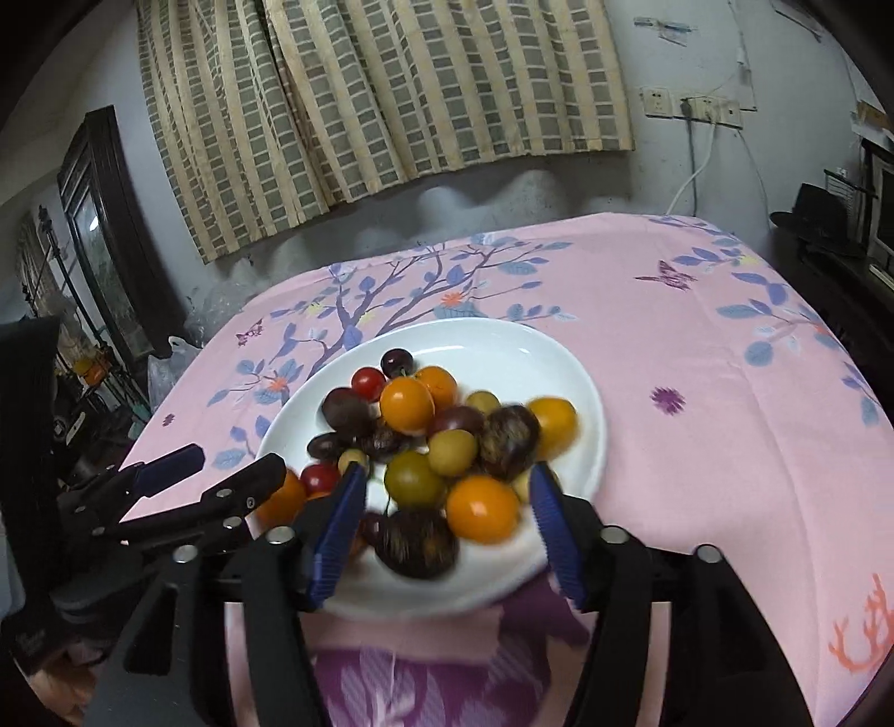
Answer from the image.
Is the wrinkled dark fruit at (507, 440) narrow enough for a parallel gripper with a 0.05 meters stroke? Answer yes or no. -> yes
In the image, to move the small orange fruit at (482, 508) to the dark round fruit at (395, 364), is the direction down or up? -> up
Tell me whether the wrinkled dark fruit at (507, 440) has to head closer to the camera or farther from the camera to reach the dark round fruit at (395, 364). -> farther
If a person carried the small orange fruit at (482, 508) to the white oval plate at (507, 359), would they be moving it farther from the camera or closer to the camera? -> farther
